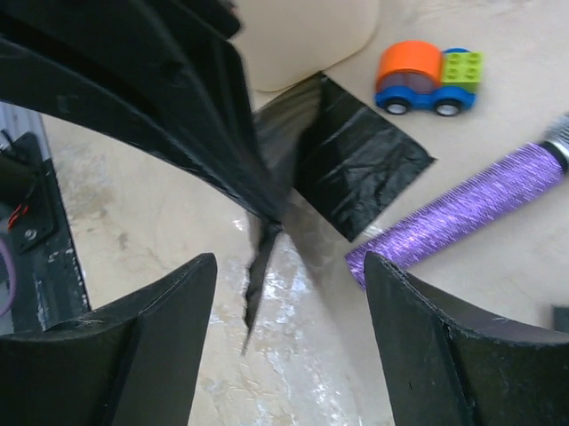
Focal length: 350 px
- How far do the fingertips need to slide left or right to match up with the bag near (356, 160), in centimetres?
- right by 6.8 centimetres
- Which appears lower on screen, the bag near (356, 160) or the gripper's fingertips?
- the gripper's fingertips
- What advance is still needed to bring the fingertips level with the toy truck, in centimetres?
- 22.4 centimetres
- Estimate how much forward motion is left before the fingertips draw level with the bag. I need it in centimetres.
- 19.9 centimetres
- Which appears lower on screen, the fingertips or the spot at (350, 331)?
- the spot at (350, 331)
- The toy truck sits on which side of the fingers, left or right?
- right
